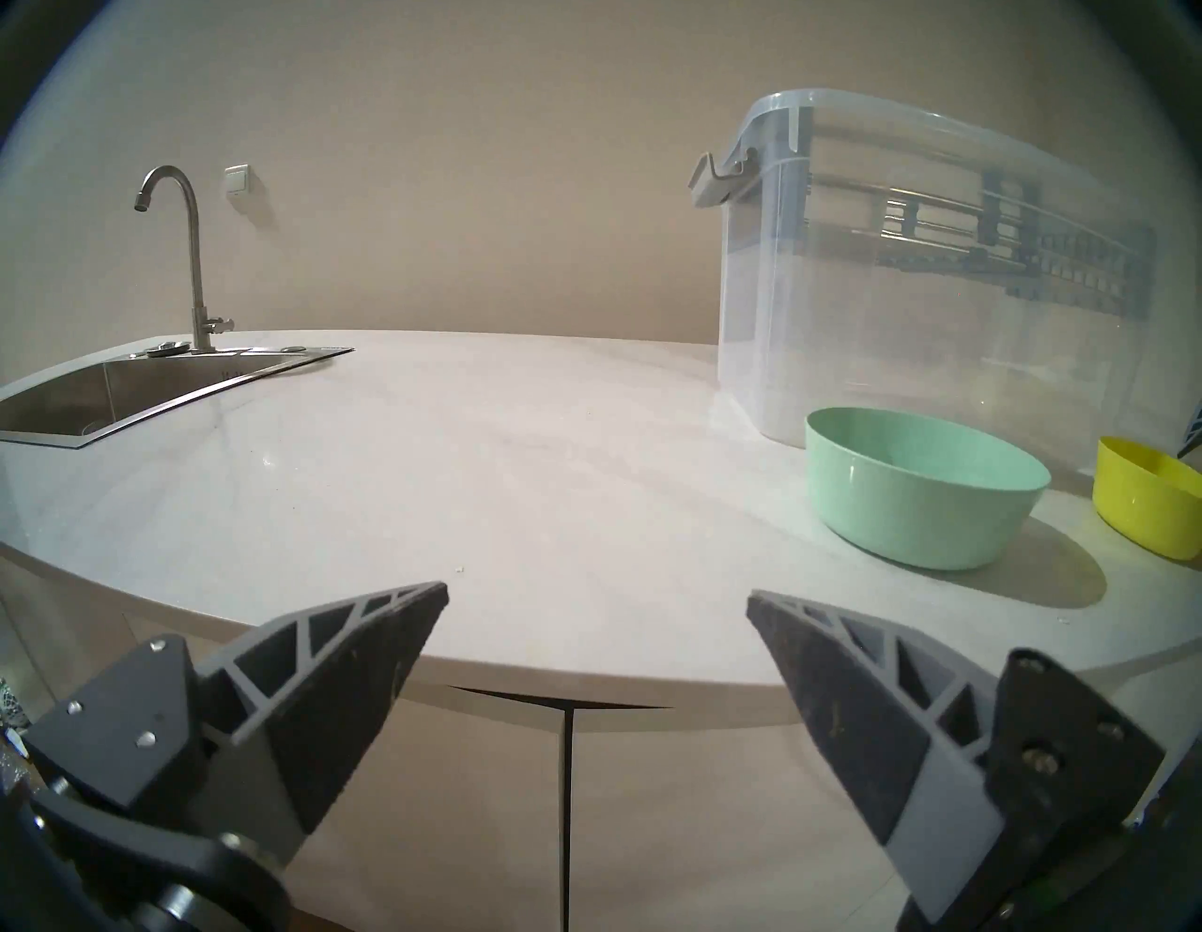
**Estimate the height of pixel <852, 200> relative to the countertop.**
17.1 cm

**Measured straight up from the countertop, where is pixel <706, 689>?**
0.0 cm

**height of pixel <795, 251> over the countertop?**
13.6 cm

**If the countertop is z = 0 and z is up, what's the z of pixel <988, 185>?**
19.7 cm

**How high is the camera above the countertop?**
10.6 cm

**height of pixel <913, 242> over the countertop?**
15.1 cm

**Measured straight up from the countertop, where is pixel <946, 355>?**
8.0 cm

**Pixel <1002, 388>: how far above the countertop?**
6.2 cm

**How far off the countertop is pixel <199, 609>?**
0.0 cm

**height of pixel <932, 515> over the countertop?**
3.1 cm

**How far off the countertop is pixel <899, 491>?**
3.8 cm

